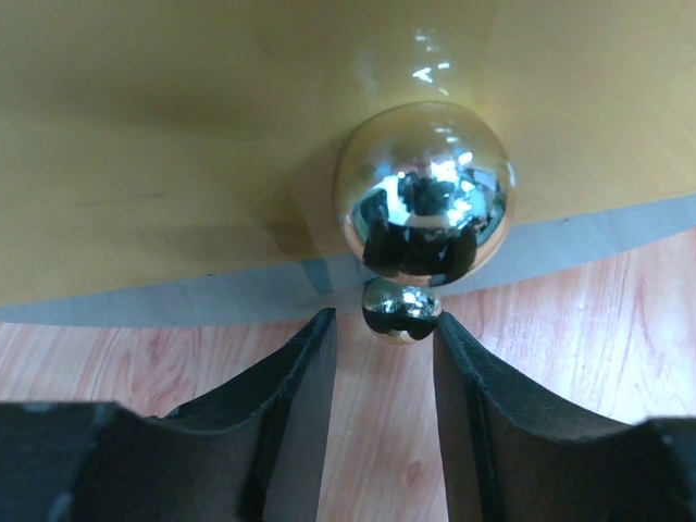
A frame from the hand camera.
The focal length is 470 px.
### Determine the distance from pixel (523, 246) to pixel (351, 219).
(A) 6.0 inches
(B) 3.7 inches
B

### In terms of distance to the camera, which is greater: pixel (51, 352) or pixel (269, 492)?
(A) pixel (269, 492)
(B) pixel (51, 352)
B

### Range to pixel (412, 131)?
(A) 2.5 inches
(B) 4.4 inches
B

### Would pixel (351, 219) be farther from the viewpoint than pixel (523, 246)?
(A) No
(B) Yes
A

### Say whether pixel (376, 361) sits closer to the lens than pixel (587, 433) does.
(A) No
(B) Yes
A

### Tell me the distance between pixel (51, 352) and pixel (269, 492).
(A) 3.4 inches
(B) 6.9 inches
B

